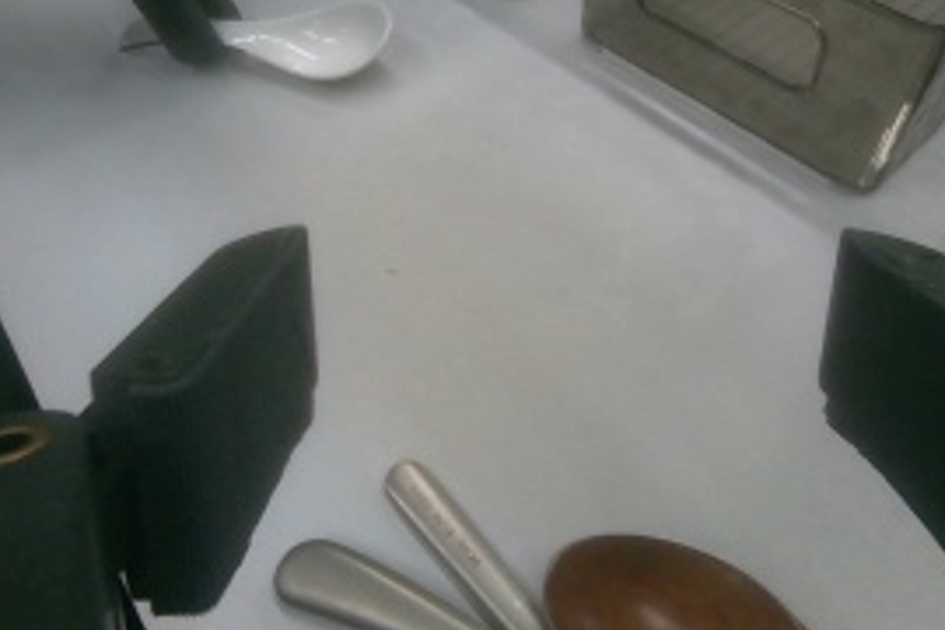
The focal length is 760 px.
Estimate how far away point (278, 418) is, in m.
0.086
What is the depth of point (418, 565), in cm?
20.9
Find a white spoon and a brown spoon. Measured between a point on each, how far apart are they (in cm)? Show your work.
White spoon: pixel (316, 43), depth ≈ 34.9 cm
Brown spoon: pixel (638, 589), depth ≈ 18.5 cm
Gap across the image ≈ 20.8 cm
Depth gap = 34.9 - 18.5 = 16.4 cm
Straight-line distance = √(gap across the image² + depth gap²) = √(20.8² + 16.4²) = 26.5 cm
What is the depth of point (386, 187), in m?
0.302
